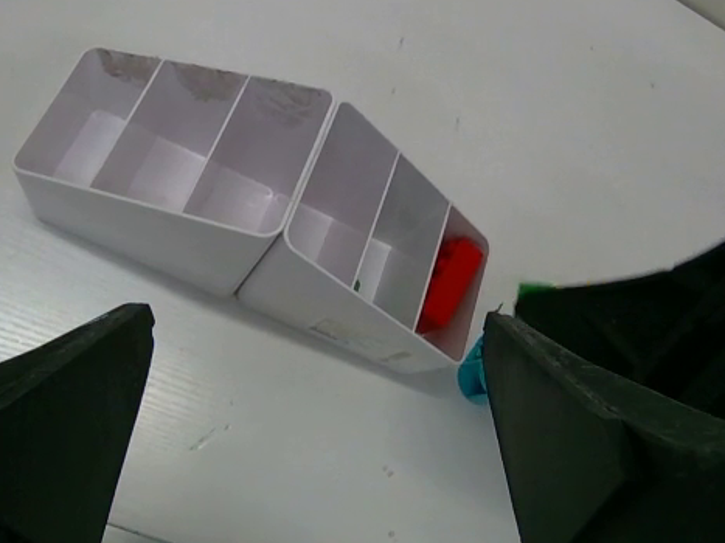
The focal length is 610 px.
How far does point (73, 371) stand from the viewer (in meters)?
0.106

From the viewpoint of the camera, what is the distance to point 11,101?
39.3 cm

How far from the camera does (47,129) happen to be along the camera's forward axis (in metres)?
0.343

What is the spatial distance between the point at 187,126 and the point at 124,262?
9.9cm

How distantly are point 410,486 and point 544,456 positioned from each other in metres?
0.343

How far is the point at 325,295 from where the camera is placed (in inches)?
13.50

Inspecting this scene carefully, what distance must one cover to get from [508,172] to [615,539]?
19.07 inches

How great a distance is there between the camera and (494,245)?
0.512 meters

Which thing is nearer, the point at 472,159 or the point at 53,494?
the point at 53,494

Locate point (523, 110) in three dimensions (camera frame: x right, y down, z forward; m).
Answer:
(0.149, -0.149, 0.567)

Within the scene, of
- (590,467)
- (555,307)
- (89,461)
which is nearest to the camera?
(590,467)

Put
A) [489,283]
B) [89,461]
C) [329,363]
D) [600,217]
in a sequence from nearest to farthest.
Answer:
[89,461] → [329,363] → [489,283] → [600,217]

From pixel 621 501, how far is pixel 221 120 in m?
0.348

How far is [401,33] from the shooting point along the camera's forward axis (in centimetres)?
53.8

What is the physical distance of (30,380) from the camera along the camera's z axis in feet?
0.306

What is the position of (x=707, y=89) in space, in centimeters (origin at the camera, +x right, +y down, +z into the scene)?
(38.4, -20.4, 68.3)

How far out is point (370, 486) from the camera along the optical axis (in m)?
0.417

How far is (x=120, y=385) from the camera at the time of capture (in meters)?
0.128

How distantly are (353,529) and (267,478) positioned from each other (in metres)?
0.067

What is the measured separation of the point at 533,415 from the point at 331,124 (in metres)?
0.267

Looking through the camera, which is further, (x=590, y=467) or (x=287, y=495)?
(x=287, y=495)

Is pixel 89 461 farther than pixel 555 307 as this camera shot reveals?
No

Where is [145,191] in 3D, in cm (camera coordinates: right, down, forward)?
(-14.6, -5.4, 40.3)
